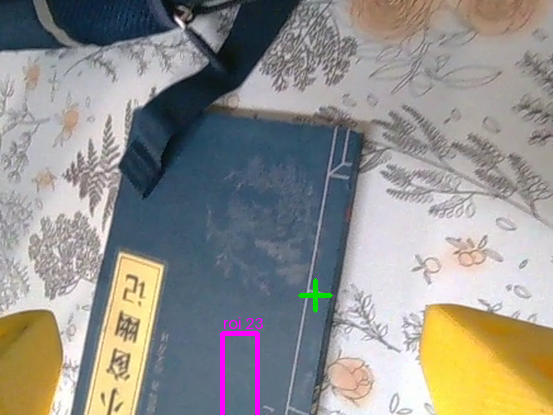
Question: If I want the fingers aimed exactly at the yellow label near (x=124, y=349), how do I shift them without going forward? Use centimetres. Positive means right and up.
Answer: [-5.6, -13.1]

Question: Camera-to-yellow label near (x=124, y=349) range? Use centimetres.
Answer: 25.1

